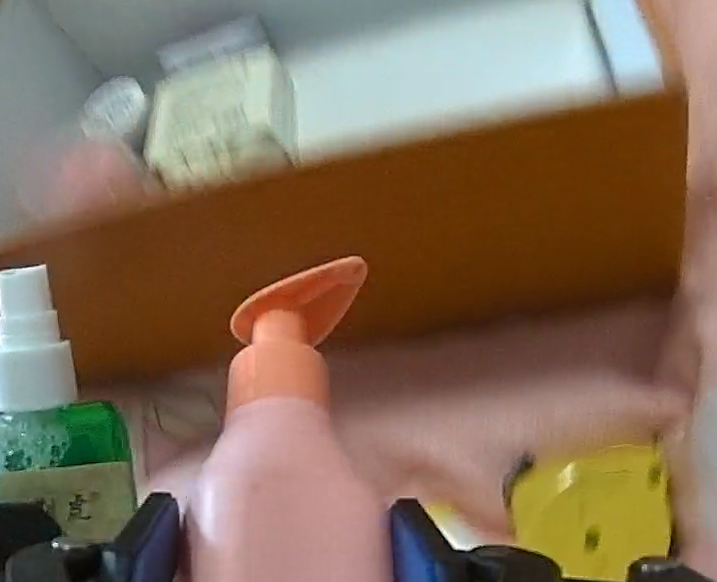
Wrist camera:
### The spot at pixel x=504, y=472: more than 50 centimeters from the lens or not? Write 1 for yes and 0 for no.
0

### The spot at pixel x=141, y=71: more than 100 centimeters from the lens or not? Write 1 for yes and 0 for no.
0

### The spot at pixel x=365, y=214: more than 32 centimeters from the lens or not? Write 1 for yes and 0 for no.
0

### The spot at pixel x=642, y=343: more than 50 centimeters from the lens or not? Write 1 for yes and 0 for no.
0

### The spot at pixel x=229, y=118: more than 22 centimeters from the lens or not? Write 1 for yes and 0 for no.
1

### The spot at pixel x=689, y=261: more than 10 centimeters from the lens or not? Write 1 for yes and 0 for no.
1

